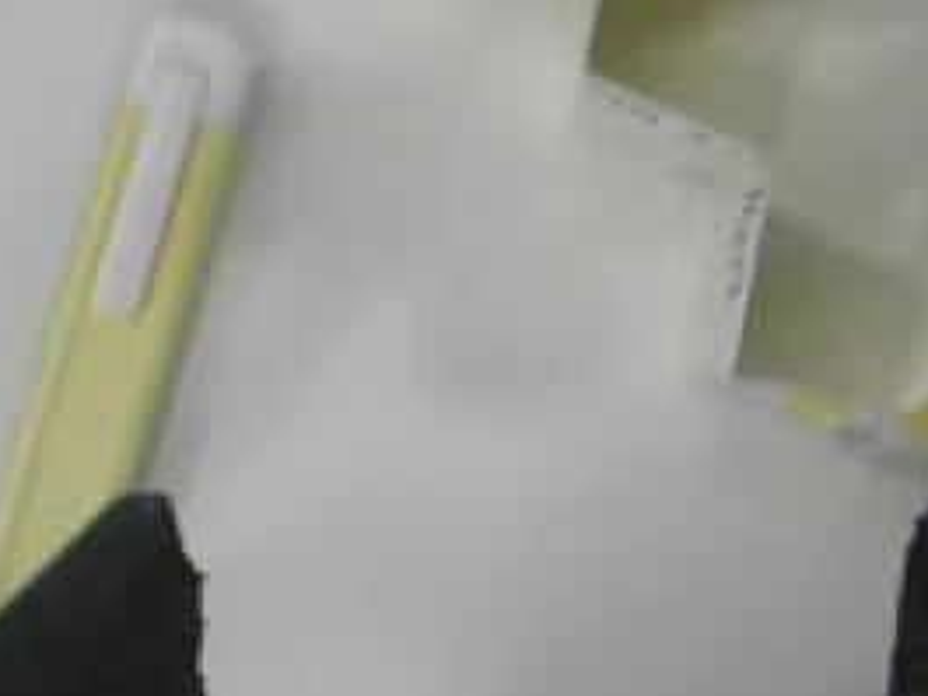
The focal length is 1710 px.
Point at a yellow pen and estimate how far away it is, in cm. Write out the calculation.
Location: (131, 299)
Opposite edges: (57, 313), (180, 352)
Size in pixels = sqrt((180 - 57)^2 + (352 - 313)^2) = 129 px
Physical size ≈ 1.5 cm
Distance from the camera = focal length * physical size / size in pixels = 1710 * 1.5 / 129 = 19.9 cm
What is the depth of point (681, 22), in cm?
22.8
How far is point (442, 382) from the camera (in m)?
0.221
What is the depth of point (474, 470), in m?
0.220
